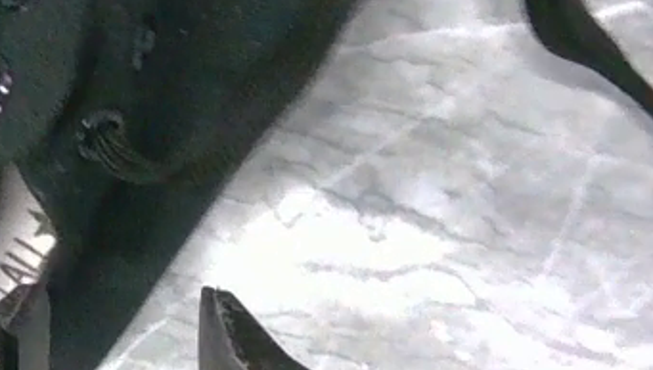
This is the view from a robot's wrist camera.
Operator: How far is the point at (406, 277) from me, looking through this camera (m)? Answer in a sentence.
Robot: The estimated depth of the point at (406, 277) from the camera is 0.211 metres.
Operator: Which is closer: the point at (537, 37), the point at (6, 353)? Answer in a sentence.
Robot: Between the point at (537, 37) and the point at (6, 353), the one that comes first in depth is the point at (6, 353).
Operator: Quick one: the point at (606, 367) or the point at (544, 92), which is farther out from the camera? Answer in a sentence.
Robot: When the point at (544, 92) and the point at (606, 367) are compared by camera distance, the farther is the point at (606, 367).
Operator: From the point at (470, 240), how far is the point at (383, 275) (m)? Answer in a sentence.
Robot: A string stretched from the point at (470, 240) to the point at (383, 275) would measure 0.022 metres.
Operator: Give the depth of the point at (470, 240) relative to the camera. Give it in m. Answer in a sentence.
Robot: The scene depth at the point at (470, 240) is 0.208 metres.
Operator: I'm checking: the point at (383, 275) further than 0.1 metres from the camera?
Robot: yep
